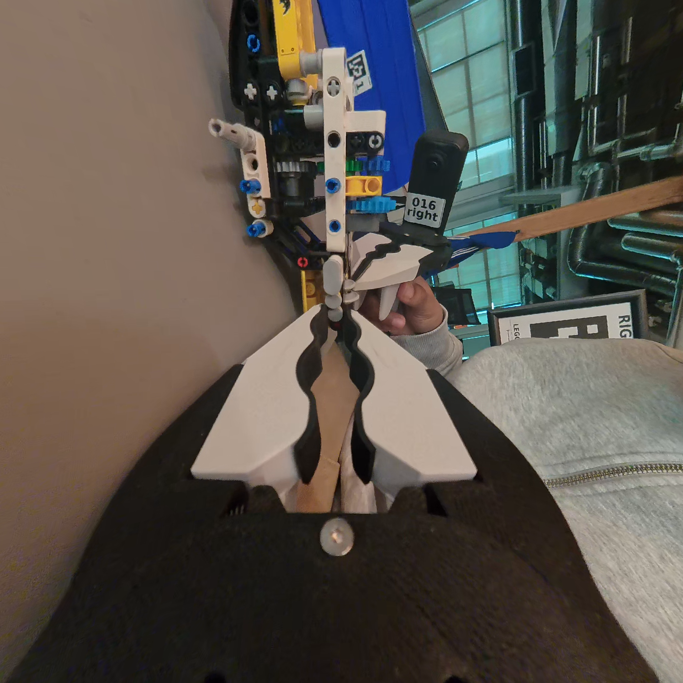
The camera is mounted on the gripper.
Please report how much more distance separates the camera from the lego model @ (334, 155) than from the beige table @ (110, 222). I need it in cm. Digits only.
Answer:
3.8
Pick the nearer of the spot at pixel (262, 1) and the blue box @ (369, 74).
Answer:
spot at pixel (262, 1)
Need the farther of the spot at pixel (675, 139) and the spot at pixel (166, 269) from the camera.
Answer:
spot at pixel (675, 139)
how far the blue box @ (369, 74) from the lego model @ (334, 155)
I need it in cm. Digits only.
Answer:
39.3
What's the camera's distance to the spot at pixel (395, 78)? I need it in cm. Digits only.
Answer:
37.4
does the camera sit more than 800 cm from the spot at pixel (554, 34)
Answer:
no
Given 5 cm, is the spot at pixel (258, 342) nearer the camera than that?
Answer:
no
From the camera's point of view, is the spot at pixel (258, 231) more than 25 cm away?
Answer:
no
